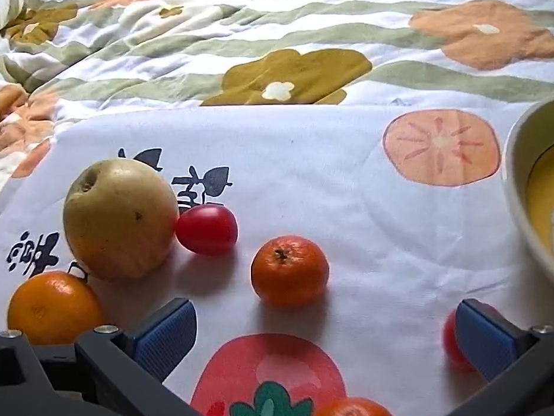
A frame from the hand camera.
How much jaw opening does the red tomato at x=206, y=229 require? Answer in a sentence.
Answer:
A grasp on the red tomato at x=206, y=229 requires a jaw opening of about 0.037 m.
The orange fruit at x=288, y=269 less wide than 0.08 m? Write 1 for yes and 0 for no.
Answer:
1
How far would I have to move to get from the apple at x=120, y=208 to the orange fruit at x=288, y=269 in a straight line? Reply in plain English.
Answer:
Straight-line distance, the apple at x=120, y=208 to the orange fruit at x=288, y=269: 0.096 m.
How much distance separates the camera from the bowl? Answer in a sentence.
Answer:
The distance between the lens and the bowl is 0.263 m.
